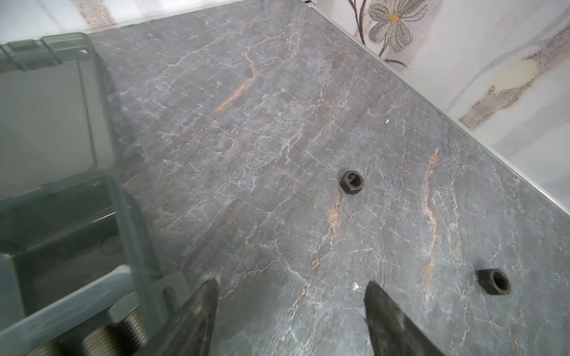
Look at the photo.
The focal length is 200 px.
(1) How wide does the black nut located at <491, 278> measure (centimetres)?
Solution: 2.6 centimeters
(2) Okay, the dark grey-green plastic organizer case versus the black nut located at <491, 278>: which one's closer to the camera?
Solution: The dark grey-green plastic organizer case
